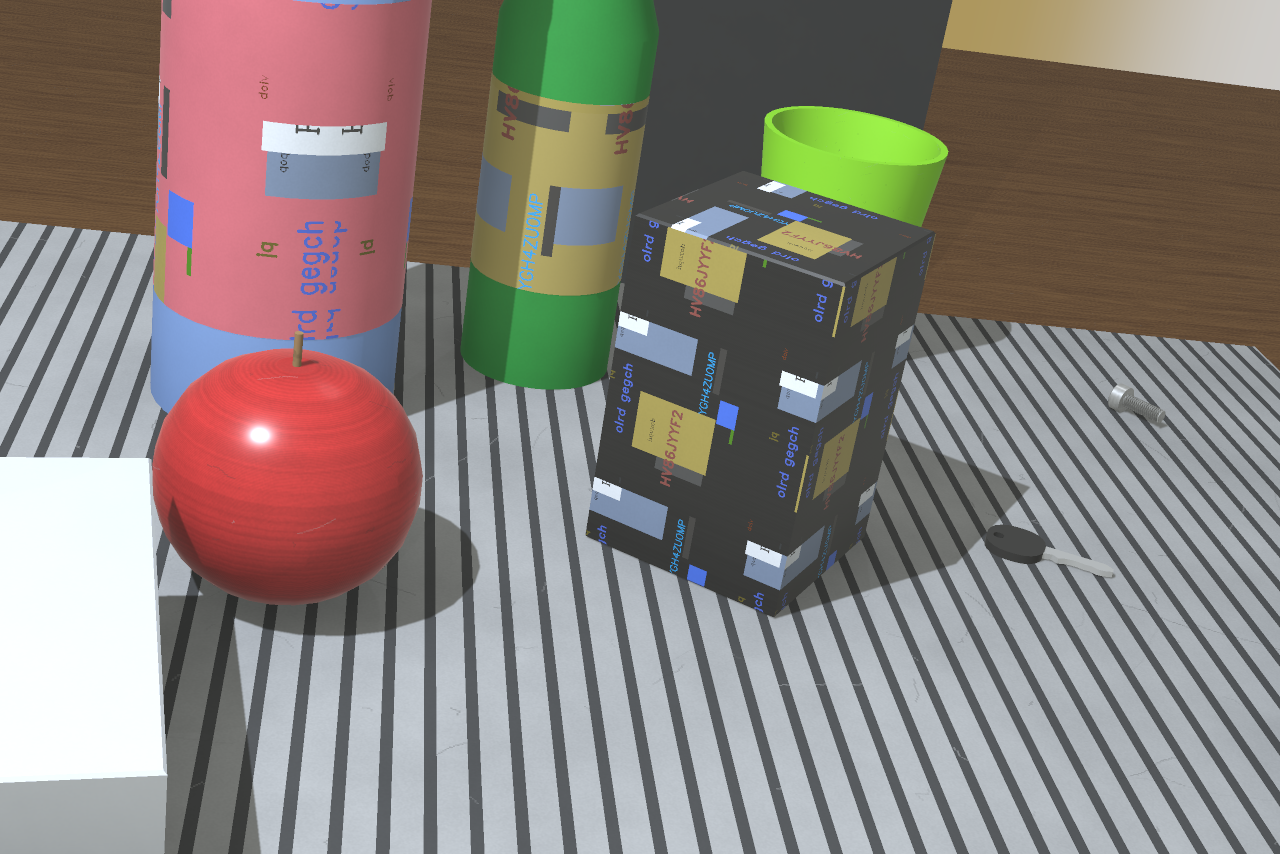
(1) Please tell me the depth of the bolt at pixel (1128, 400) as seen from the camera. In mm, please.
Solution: Around 742 mm.
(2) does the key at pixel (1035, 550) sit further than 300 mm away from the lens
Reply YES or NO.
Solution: YES
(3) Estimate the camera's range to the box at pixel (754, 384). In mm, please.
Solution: The depth is 529 mm.
